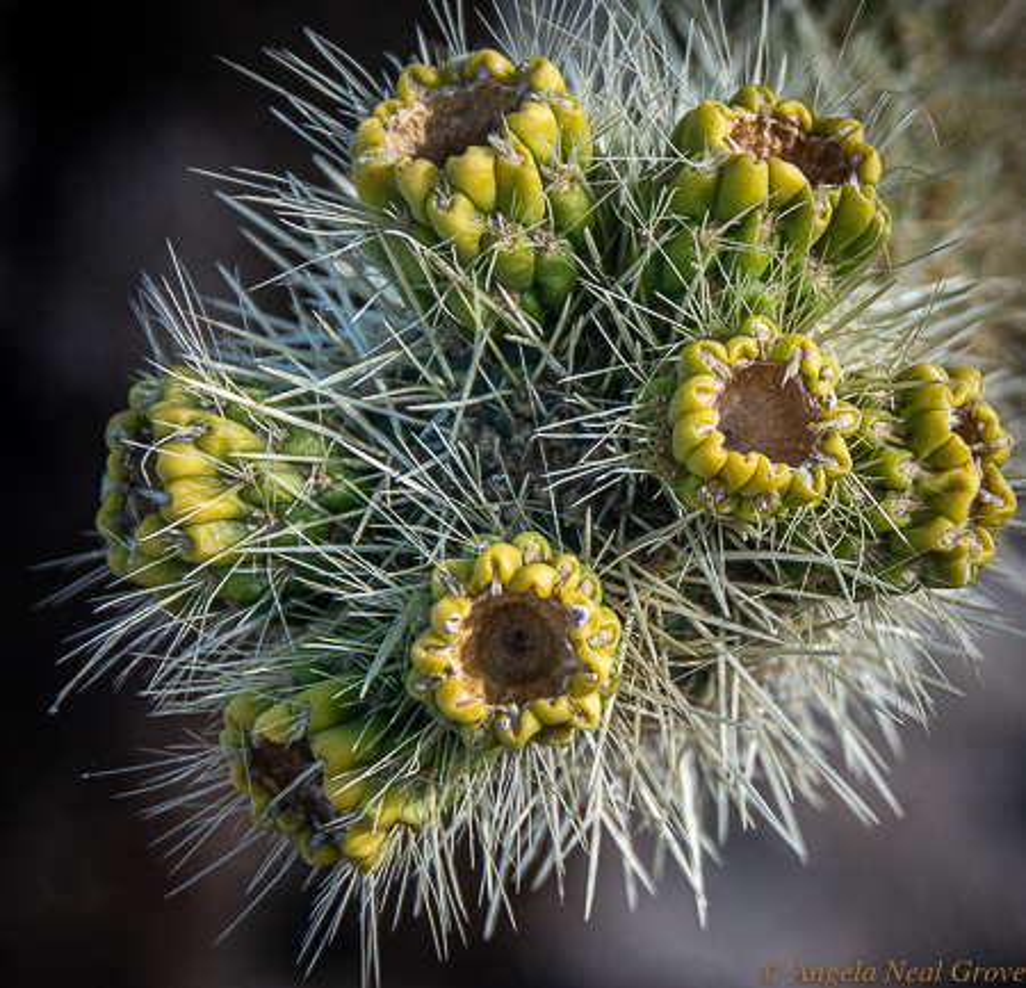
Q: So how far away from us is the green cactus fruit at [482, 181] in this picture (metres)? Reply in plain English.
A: The distance from the camera to the green cactus fruit at [482, 181] is 0.111 metres.
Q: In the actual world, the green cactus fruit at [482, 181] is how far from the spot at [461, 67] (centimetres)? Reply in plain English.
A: The distance separating the green cactus fruit at [482, 181] and the spot at [461, 67] is roughly 1.5 centimetres.
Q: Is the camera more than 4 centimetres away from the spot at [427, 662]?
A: Yes
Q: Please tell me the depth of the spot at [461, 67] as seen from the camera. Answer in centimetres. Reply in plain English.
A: In camera coordinates, the spot at [461, 67] has a depth of 11.8 centimetres.
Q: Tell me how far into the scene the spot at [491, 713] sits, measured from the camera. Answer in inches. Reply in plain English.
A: The spot at [491, 713] has a depth from the camera of 4.1 inches.
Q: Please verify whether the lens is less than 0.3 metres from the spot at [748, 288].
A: Yes
